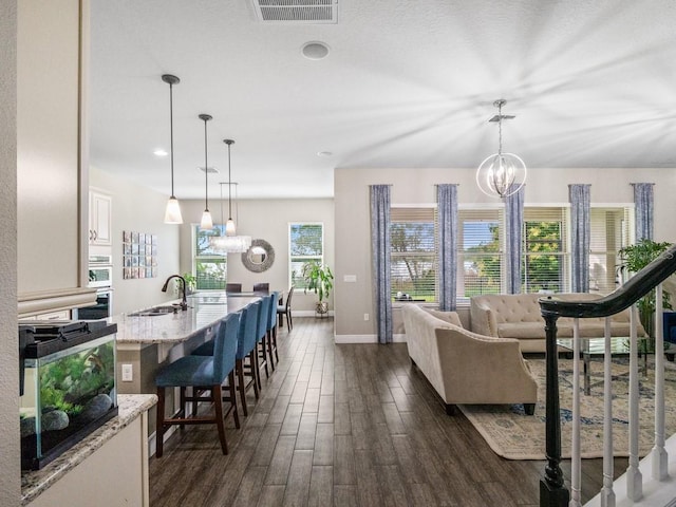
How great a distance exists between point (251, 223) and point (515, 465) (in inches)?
311

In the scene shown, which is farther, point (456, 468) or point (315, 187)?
point (315, 187)

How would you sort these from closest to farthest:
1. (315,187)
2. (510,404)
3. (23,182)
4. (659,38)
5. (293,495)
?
1. (23,182)
2. (293,495)
3. (659,38)
4. (510,404)
5. (315,187)

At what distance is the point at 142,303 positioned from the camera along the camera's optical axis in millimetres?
7324

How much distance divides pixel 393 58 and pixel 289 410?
3126 millimetres

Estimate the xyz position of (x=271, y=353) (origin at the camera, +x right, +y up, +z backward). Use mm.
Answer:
(-906, -1370, -4941)

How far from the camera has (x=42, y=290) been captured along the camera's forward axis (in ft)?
3.13

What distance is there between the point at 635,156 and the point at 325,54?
5448mm

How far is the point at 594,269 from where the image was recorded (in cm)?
626

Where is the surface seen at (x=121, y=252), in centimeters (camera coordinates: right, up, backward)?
(-394, 1, -657)

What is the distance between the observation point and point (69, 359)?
1.06m

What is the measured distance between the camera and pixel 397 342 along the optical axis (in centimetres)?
603

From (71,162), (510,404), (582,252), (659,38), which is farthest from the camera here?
(582,252)

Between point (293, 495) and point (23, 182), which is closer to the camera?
point (23, 182)

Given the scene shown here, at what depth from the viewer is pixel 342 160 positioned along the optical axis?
18.5 ft

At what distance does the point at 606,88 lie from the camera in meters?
3.29

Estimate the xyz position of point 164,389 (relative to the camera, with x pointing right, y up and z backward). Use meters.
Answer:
(-1.27, -1.00, -2.64)

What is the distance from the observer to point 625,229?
625cm

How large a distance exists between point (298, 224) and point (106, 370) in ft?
26.5

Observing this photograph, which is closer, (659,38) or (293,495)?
(293,495)

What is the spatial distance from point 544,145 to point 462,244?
1990mm

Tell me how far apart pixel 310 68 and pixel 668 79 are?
10.3ft

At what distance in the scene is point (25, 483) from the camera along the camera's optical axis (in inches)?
34.2
